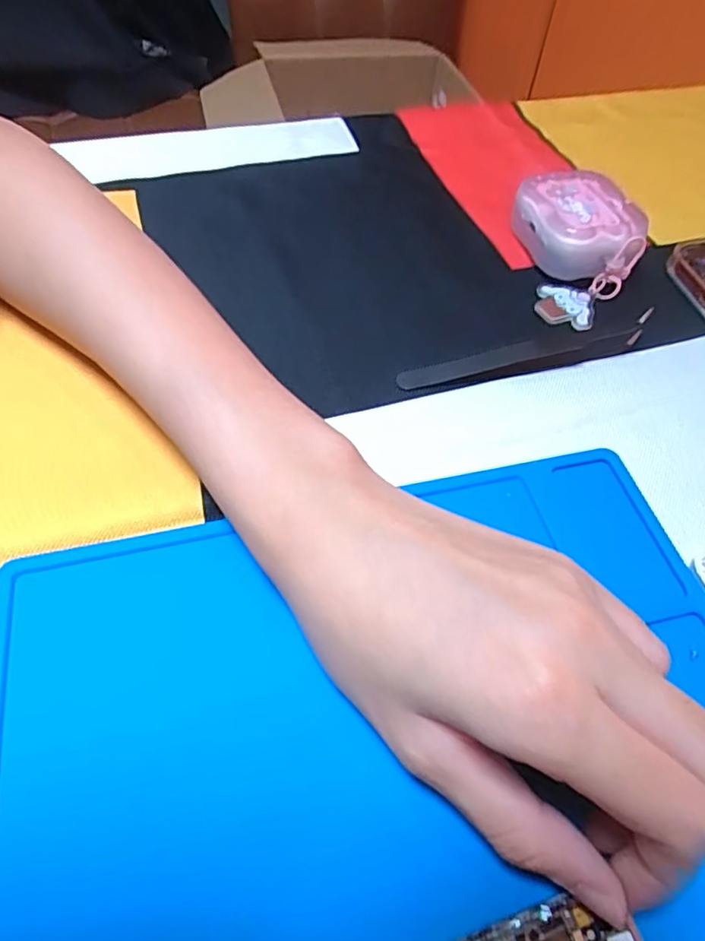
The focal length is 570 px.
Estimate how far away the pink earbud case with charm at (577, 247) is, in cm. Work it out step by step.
Edge pixels: (577, 169), (577, 331)
Physical size ≈ 8.0 cm
Size in the image = 331 − 169 = 162 px
Distance from the camera = focal length × physical size ÷ size in the image = 570 × 8.0 ÷ 162 = 28.1 cm
